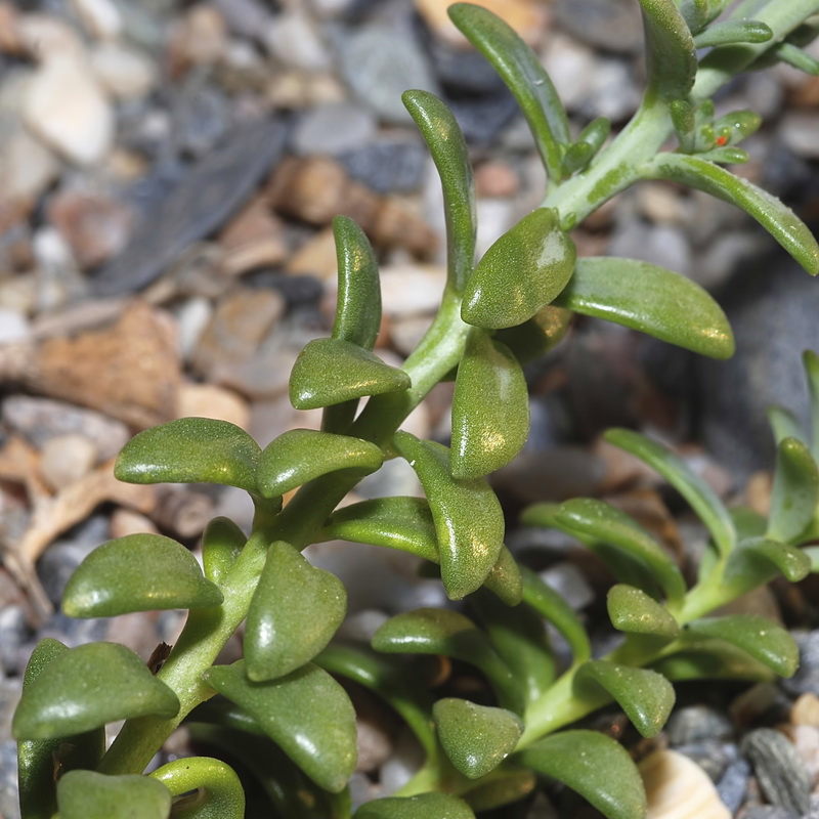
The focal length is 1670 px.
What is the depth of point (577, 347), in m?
0.22
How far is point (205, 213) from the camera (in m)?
0.23
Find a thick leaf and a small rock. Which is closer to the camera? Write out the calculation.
Thick leaf: pixel (450, 181), depth ≈ 13.9 cm
Small rock: pixel (778, 769), depth ≈ 15.9 cm
Comparison: 13.9 < 15.9
Answer: thick leaf
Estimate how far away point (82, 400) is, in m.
0.20
